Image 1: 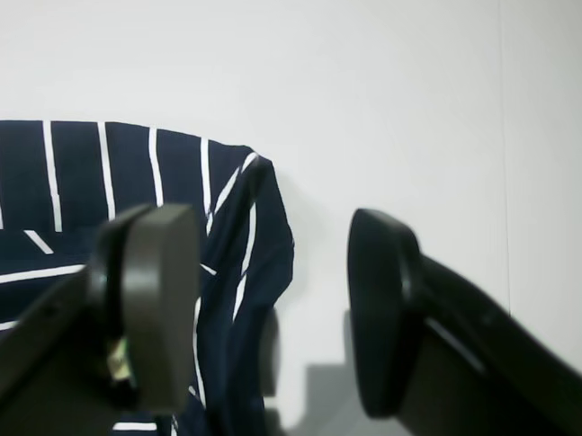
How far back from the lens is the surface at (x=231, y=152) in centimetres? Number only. 28.5
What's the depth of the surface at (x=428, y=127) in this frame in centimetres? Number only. 33.2
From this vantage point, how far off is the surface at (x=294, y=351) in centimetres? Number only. 28.0
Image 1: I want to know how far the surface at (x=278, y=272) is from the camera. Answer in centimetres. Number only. 27.7
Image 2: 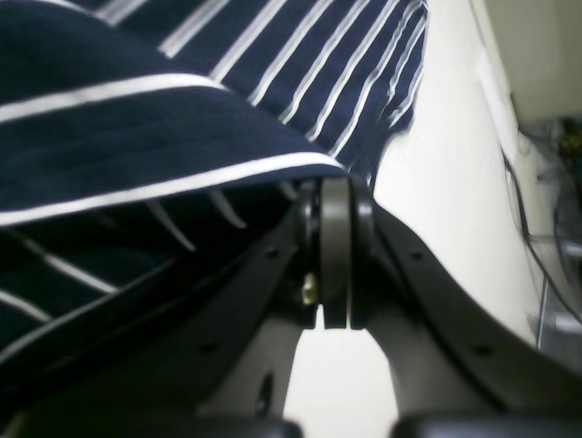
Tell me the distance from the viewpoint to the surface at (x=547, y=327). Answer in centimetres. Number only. 83.0
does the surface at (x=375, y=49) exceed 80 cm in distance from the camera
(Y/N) N
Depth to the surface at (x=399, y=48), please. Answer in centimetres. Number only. 37.2
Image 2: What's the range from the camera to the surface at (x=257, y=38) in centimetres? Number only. 25.2
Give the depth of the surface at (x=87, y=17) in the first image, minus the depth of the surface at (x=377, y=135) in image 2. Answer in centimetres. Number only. -6.3
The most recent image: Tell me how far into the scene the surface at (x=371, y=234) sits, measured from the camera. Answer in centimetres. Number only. 9.2
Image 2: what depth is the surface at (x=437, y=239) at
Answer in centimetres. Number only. 44.0
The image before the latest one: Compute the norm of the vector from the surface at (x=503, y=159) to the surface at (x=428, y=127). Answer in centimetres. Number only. 5.9
